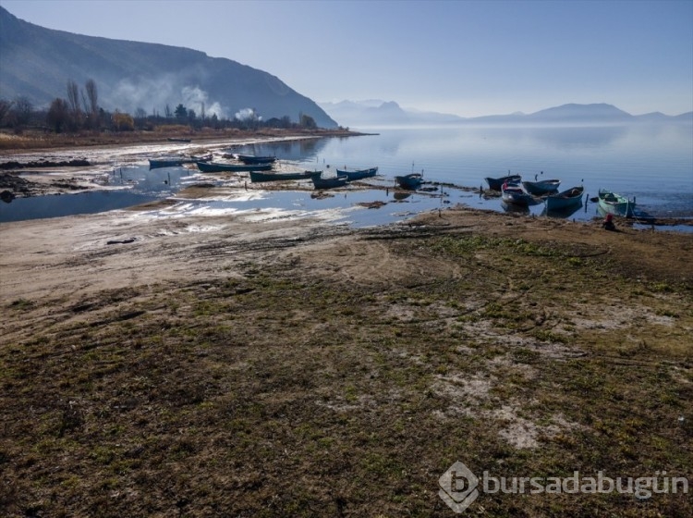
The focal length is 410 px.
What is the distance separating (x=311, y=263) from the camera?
2328 centimetres

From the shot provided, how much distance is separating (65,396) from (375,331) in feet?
31.2

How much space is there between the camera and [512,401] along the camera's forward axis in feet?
35.5

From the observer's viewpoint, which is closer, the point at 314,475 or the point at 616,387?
the point at 314,475

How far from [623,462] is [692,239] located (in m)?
28.5

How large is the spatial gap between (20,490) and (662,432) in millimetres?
13797

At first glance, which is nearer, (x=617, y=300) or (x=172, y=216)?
(x=617, y=300)

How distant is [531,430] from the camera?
973 cm

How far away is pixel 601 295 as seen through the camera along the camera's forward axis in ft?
60.2

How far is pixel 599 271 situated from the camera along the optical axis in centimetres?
2161

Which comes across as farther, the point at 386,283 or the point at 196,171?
the point at 196,171

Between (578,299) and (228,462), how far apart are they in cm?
1593

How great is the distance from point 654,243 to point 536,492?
25936 millimetres

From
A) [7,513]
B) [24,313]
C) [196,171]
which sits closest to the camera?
[7,513]

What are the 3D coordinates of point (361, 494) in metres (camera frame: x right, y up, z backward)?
(0.30, -4.56, -7.89)

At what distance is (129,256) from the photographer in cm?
2533

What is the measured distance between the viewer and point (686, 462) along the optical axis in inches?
343

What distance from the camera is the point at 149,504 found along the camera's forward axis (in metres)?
7.58

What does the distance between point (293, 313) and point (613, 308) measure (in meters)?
13.2

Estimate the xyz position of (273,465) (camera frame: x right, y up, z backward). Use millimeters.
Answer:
(-1549, -4354, -8586)

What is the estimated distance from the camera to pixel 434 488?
26.4 ft

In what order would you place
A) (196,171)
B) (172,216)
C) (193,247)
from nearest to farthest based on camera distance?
(193,247) → (172,216) → (196,171)

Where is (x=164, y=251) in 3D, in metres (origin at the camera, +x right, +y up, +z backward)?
(-11.81, 0.51, -26.36)
